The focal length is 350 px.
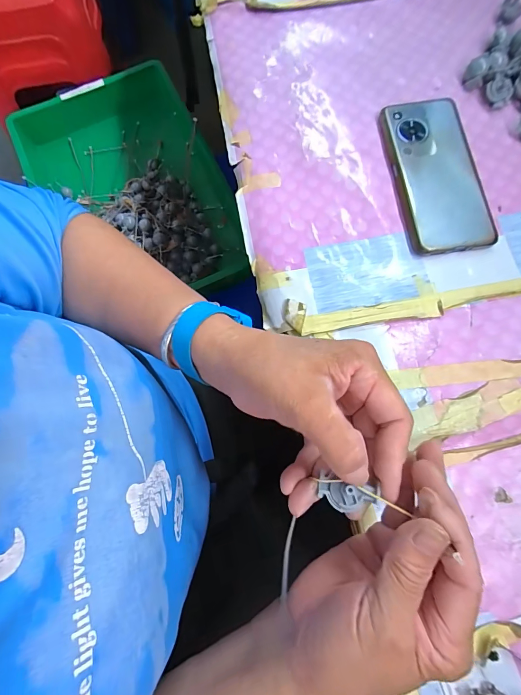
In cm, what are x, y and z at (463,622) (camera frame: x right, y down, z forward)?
(10.3, 13.9, 17.6)

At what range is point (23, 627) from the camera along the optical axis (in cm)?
16.2

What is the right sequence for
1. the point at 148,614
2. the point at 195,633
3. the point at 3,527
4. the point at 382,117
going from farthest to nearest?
the point at 382,117, the point at 195,633, the point at 148,614, the point at 3,527

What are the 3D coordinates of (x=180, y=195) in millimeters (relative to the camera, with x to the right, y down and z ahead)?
(-175, -333, 758)

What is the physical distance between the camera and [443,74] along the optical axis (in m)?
0.371

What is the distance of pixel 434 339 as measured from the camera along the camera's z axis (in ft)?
0.999

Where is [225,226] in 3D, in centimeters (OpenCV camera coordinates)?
(-7.7, -26.4, 75.9)

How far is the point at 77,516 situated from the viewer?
0.198 metres

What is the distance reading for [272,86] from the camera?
0.374 metres

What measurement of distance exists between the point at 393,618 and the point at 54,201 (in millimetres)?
372

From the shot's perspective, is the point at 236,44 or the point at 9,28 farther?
the point at 9,28

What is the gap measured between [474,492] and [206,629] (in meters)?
0.251

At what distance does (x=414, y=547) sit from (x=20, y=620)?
0.194 m

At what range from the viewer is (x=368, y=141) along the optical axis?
35.5cm

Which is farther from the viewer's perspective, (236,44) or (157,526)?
(236,44)

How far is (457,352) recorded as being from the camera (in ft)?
0.991

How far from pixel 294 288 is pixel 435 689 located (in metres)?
0.328

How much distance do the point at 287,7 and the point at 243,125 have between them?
0.554ft

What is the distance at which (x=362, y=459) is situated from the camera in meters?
0.183

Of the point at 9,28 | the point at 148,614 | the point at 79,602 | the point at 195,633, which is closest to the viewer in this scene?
the point at 79,602

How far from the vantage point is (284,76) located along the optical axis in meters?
0.377

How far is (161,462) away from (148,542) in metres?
0.055

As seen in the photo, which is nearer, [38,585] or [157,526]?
[38,585]
